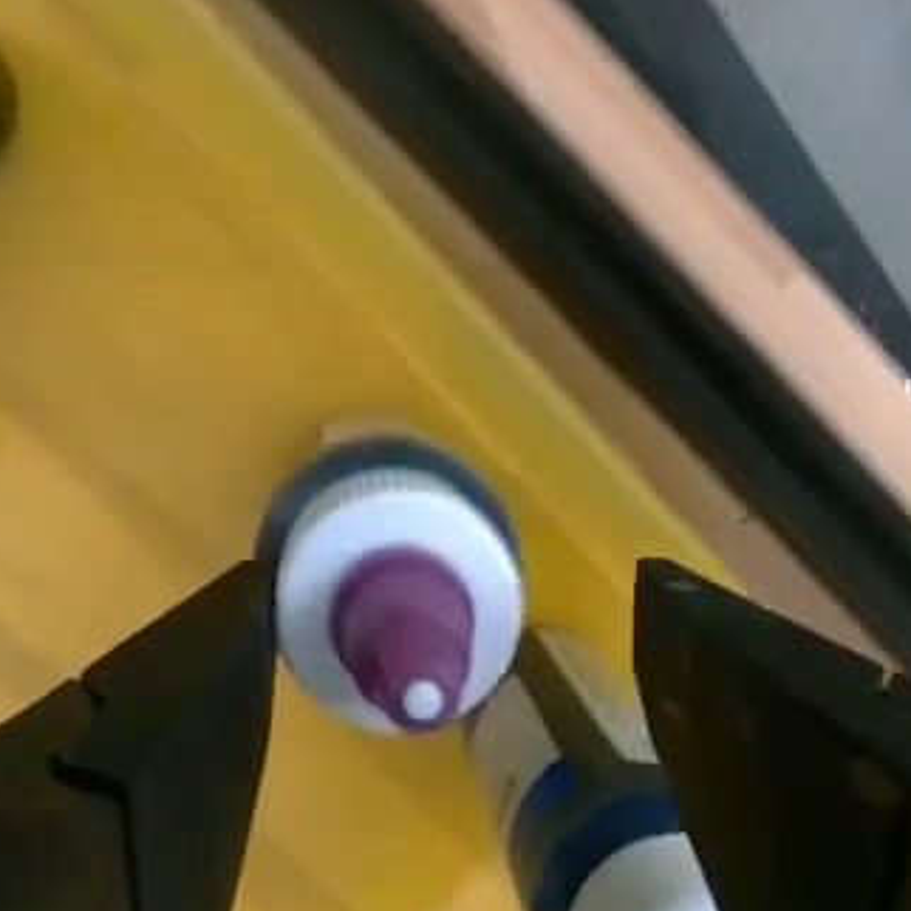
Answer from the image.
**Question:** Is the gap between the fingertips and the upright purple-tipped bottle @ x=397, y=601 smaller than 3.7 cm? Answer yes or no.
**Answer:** yes

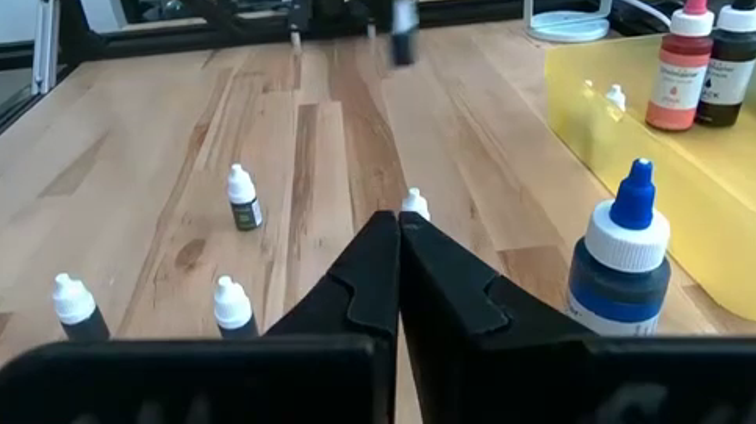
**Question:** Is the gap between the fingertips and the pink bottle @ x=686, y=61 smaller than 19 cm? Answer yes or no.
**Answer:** no

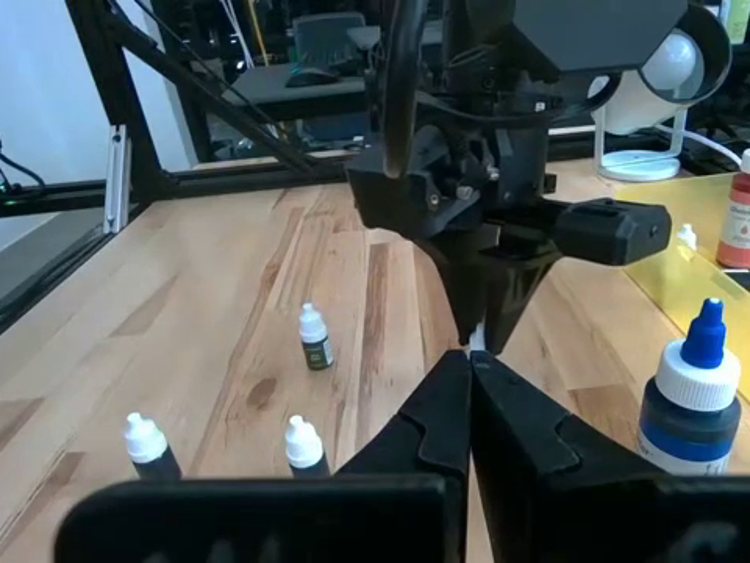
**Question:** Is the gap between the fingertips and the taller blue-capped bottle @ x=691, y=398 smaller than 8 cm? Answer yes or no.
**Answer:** no

